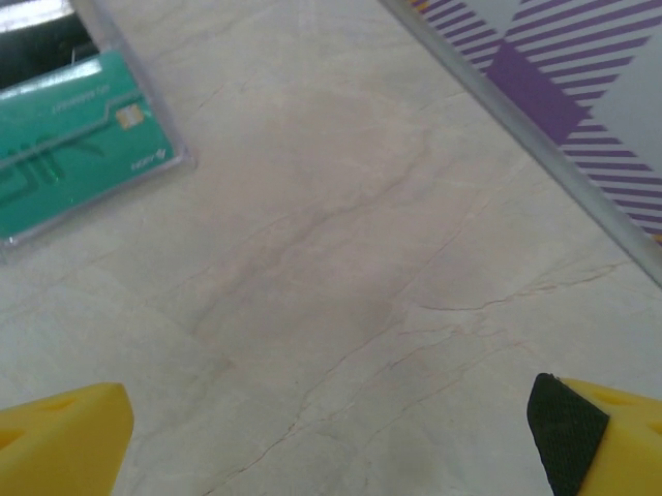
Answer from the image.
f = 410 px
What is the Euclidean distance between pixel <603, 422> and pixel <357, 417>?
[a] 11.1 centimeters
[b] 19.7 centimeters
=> [a]
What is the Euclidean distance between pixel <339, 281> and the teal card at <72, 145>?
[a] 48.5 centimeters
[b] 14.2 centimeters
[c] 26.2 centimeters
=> [b]
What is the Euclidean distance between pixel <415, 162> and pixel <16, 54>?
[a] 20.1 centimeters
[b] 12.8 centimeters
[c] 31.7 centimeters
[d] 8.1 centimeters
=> [a]
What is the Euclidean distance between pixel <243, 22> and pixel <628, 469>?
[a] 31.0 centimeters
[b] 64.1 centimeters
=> [a]
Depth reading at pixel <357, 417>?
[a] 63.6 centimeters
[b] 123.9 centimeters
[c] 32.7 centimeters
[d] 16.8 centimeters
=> [d]
